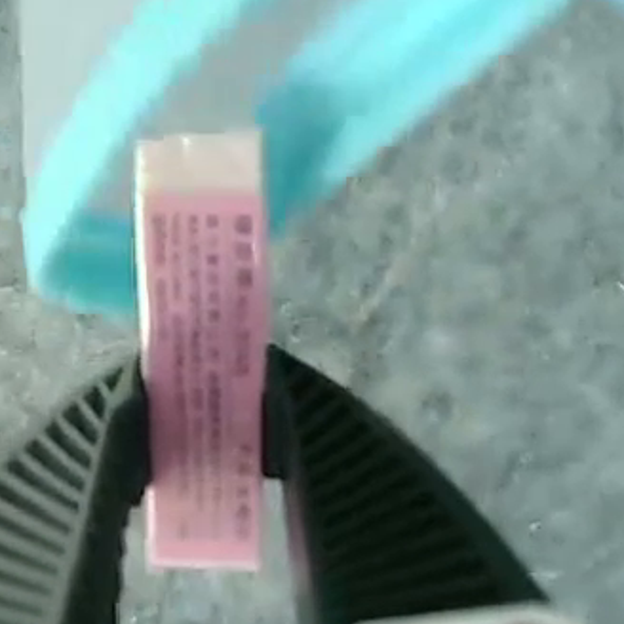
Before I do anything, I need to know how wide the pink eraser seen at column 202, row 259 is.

1.7 centimeters

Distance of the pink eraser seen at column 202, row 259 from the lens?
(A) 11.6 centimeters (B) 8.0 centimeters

A

